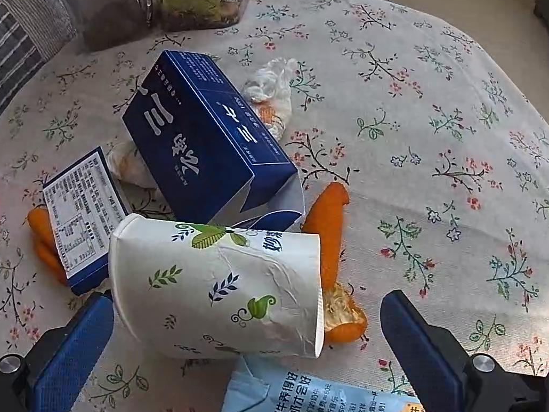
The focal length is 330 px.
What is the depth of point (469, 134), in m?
0.21
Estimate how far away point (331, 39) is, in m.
0.28
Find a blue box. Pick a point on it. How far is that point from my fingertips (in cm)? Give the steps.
Where the fingertips would meet: at (251, 295), depth ~ 12.9 cm
Blue box: at (217, 165), depth ~ 16.2 cm
Forward = object depth - fingertip depth = 16.2 - 12.9 = 3.3 cm
Right of the fingertips ~ -1.7 cm
Down from the fingertips ~ -5.6 cm
Total distance = sqrt(forward**2 + right**2 + down**2) = sqrt(3.3**2 + (-1.7)**2 + (-5.6)**2) = 6.7 cm
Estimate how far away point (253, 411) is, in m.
0.11
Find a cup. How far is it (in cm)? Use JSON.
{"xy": [194, 290], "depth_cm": 11.3}
